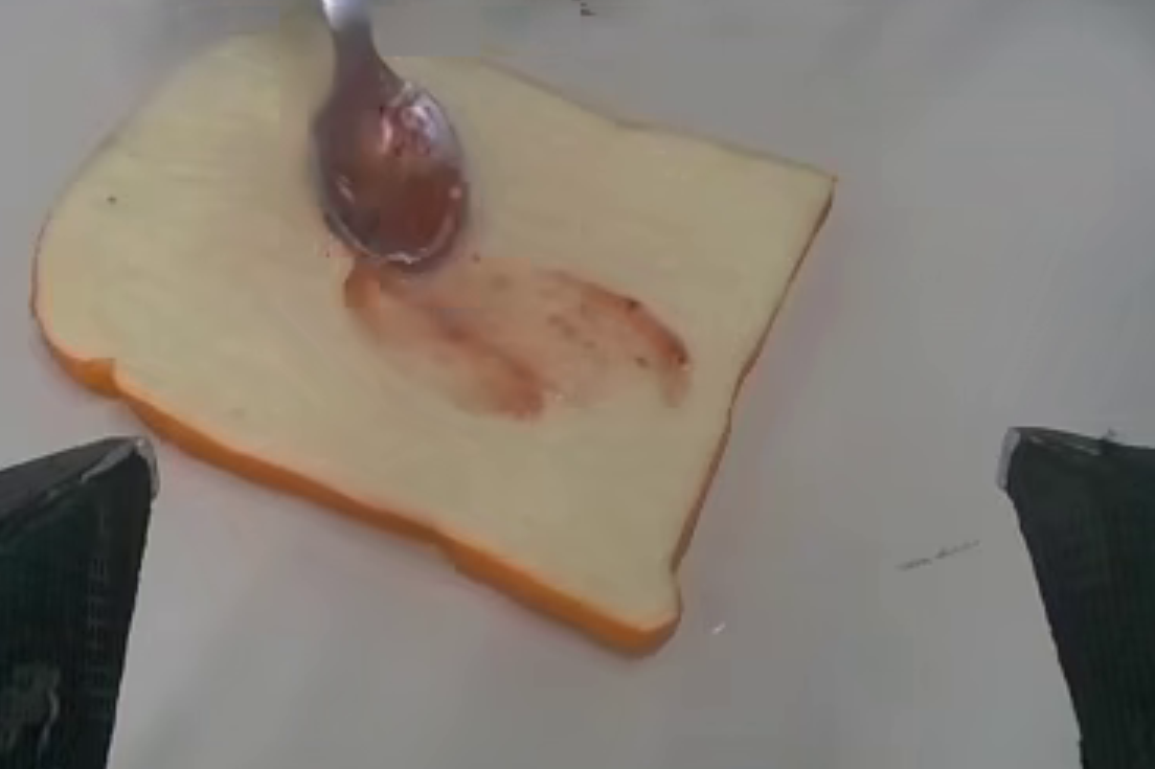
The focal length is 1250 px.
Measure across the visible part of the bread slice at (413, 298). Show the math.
Physical size ~ 13.2 cm
Edge pixels: (80, 177), (729, 413)
Size in the image = sqrt((729 - 80)**2 + (413 - 177)**2) = 691 px
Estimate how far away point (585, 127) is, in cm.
25.8
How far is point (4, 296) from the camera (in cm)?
23.6
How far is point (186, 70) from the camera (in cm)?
26.4
